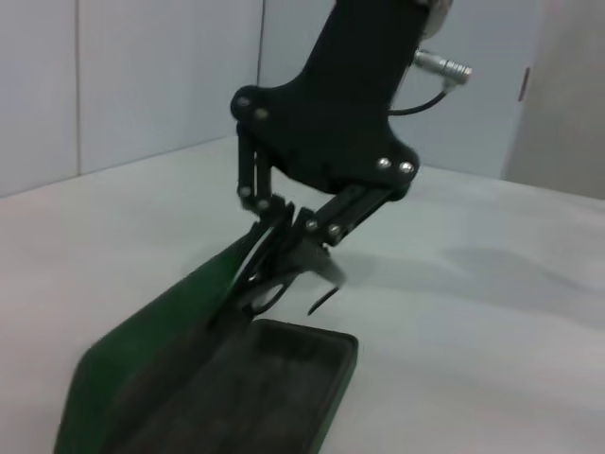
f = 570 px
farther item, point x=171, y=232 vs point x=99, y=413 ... Point x=171, y=232
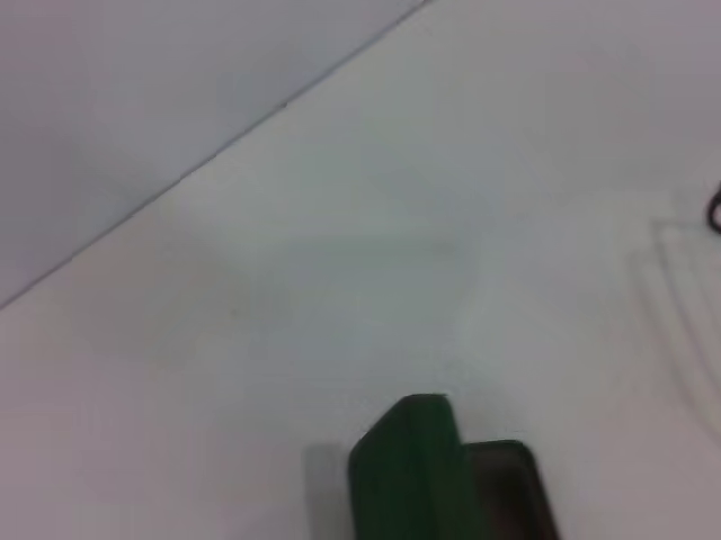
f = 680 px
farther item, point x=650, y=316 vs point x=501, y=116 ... Point x=501, y=116
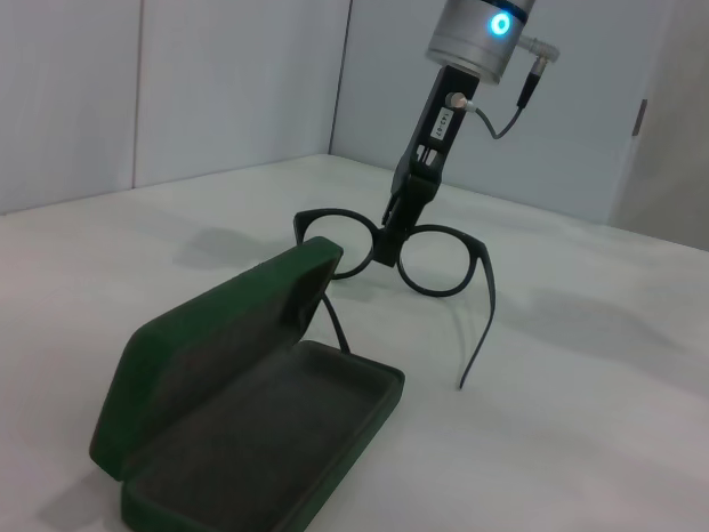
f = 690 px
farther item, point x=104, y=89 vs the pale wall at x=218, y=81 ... The pale wall at x=218, y=81
